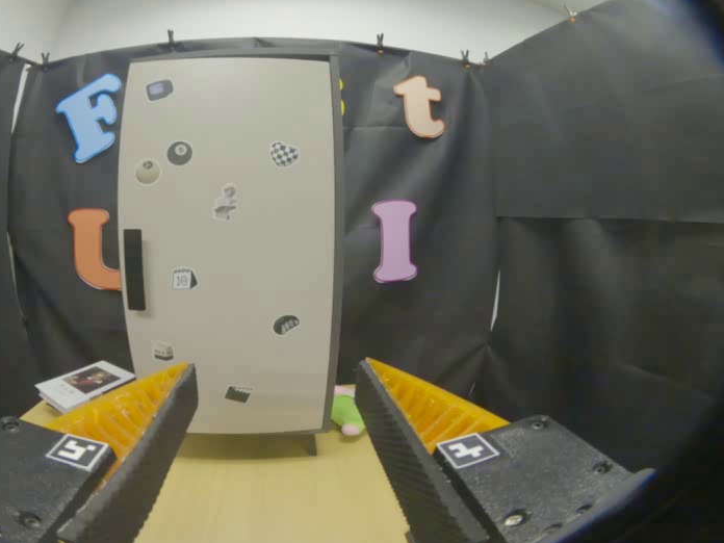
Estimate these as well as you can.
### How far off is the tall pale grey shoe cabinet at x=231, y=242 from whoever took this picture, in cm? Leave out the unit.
50.6

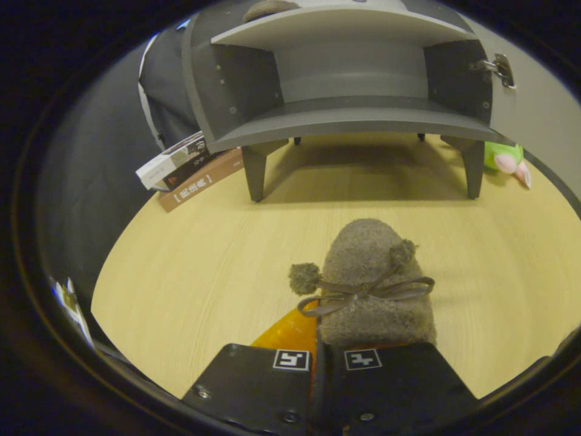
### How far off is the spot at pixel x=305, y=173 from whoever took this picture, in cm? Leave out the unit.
35.2

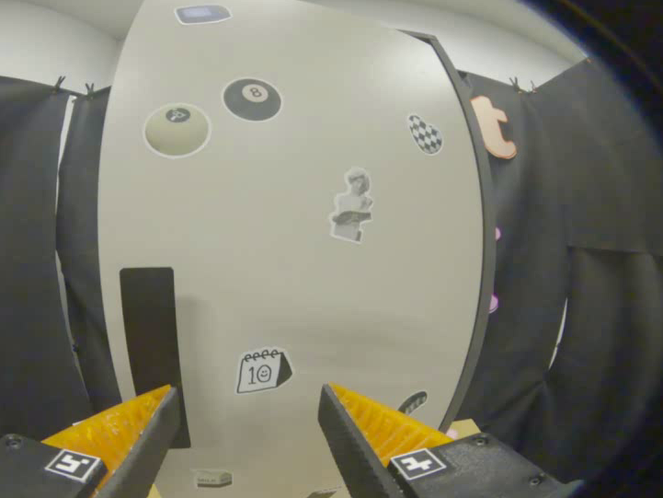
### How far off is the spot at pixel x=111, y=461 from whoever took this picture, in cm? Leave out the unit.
5.1

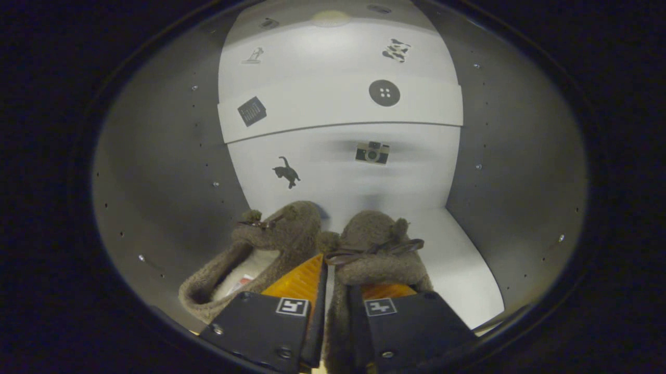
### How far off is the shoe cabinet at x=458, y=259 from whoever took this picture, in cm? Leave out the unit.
13.5

